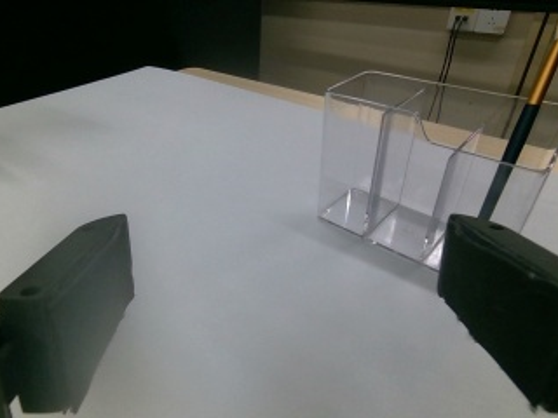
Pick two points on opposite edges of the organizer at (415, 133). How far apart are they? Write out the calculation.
Actual span ≈ 12.3 cm
Edges: (322, 155), (537, 193)
Span in the image = sqrt((537 - 322)^2 + (193 - 155)^2) = 218 px
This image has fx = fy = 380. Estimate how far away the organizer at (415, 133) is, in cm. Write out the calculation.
Depth = focal length * actual span / span in the image = 380 * 12.3 / 218 = 21.4 cm
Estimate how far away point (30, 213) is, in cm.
31.3
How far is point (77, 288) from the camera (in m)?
0.057
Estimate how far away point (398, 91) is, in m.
0.265
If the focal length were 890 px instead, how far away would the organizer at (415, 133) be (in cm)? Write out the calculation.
Depth = focal length * actual span / span in the image = 890 * 12.3 / 218 = 50.2 cm
